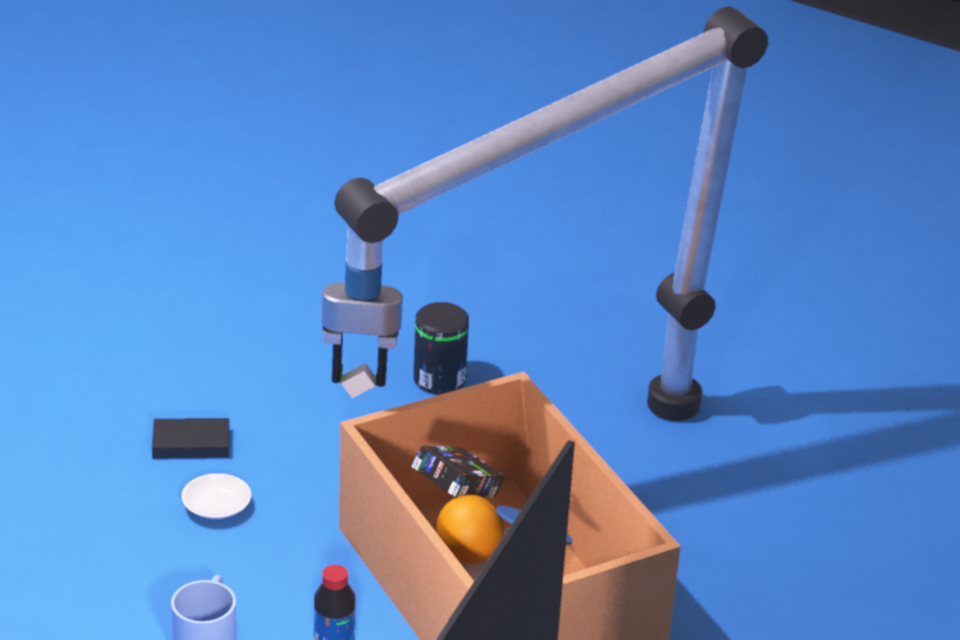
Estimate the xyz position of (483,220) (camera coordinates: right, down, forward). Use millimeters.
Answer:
(5, -154, 3577)

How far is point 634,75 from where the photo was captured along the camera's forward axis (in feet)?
9.307

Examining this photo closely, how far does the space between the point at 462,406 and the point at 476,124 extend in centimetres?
99.4

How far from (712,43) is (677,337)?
1.456 feet

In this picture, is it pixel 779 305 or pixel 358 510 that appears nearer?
pixel 358 510

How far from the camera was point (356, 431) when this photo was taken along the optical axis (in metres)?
2.843

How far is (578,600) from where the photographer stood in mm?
2655

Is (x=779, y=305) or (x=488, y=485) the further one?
(x=779, y=305)

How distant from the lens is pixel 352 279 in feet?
9.176

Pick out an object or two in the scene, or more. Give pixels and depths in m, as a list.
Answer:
- bowl [216,496]: 2.988 m
- can [440,347]: 3.150 m

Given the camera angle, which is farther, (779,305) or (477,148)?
(779,305)

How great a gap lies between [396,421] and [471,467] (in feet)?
0.462

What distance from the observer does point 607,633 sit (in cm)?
271.2

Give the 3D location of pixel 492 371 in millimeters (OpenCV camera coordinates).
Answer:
(18, 73, 3249)

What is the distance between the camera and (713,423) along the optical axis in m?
3.173

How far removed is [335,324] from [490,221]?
0.791m

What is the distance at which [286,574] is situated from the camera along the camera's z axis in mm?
2875

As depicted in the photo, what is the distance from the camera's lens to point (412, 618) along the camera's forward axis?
9.163ft
